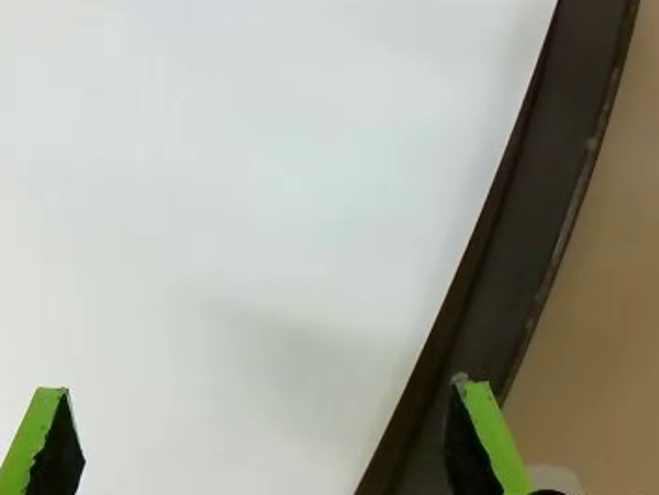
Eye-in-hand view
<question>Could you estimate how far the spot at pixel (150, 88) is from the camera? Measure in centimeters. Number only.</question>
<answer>20.4</answer>
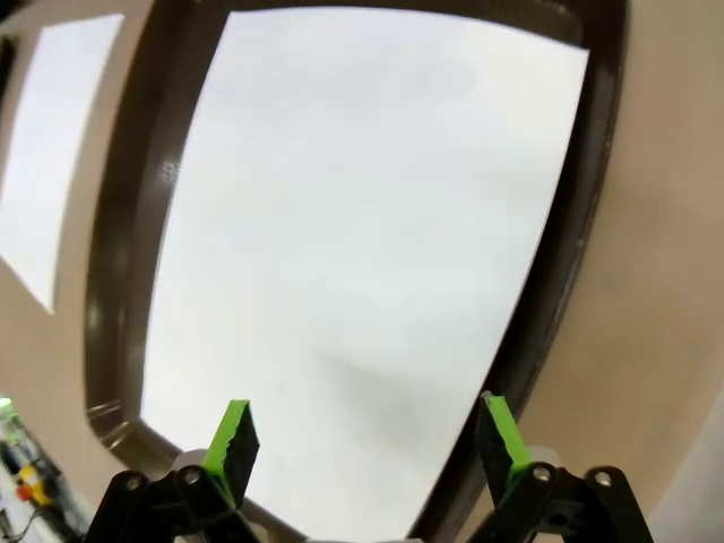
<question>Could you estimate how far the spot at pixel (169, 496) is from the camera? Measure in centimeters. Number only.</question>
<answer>8.4</answer>
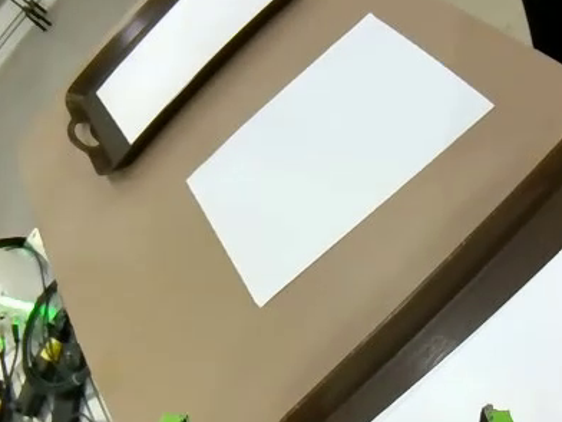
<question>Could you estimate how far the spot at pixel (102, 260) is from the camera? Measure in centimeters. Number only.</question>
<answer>65.4</answer>
